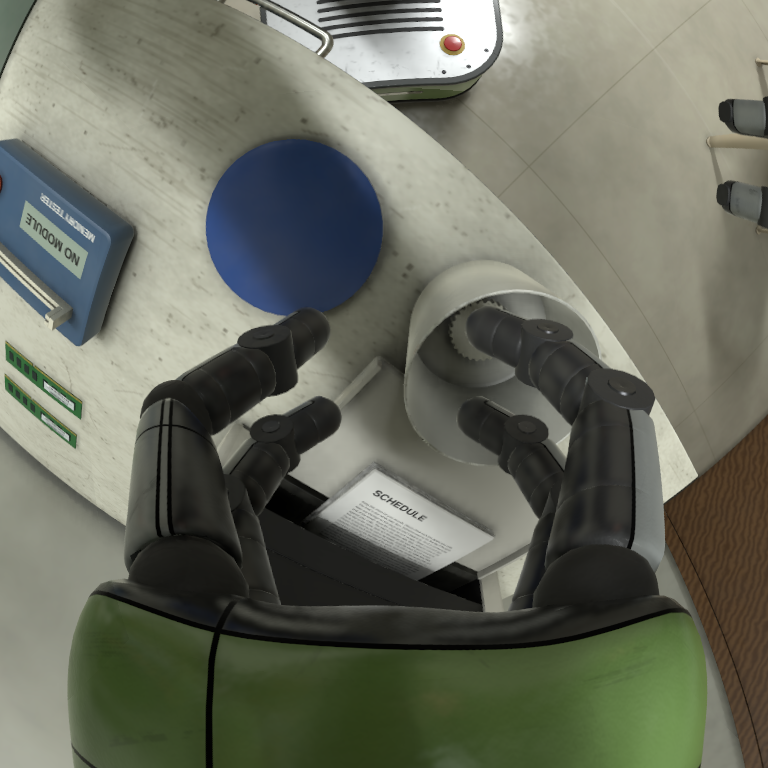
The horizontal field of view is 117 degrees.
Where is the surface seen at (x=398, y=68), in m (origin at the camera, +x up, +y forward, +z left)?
(0.577, 0.521, -0.026)

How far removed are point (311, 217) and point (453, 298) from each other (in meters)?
0.10

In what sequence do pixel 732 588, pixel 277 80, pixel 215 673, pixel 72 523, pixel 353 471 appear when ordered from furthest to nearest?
pixel 732 588 → pixel 72 523 → pixel 353 471 → pixel 277 80 → pixel 215 673

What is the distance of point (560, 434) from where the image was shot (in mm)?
206

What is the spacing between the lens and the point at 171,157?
0.632 ft

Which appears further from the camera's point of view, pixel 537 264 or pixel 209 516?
pixel 537 264

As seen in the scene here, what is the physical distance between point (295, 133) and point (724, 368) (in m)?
1.68

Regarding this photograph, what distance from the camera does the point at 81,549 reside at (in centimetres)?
36.7

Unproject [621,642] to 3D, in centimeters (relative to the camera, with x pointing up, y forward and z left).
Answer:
(-2.5, 2.6, -2.3)

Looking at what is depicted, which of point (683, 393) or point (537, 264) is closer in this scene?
point (537, 264)

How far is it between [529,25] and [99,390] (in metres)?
1.16

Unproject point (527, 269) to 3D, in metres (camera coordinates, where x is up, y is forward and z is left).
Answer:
(0.076, 0.230, -0.095)

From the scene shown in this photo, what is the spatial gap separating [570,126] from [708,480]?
5.631 ft

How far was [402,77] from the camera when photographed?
1.741 feet

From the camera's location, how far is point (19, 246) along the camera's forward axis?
187 mm

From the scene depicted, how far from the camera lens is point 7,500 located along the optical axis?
1.034 ft

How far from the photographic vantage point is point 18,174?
6.15 inches

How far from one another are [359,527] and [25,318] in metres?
0.40

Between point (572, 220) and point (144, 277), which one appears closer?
point (144, 277)

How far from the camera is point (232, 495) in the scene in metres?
0.10

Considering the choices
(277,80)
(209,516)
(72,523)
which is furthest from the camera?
(72,523)

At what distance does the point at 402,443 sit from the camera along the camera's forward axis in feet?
0.90

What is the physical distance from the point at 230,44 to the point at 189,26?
0.04 m
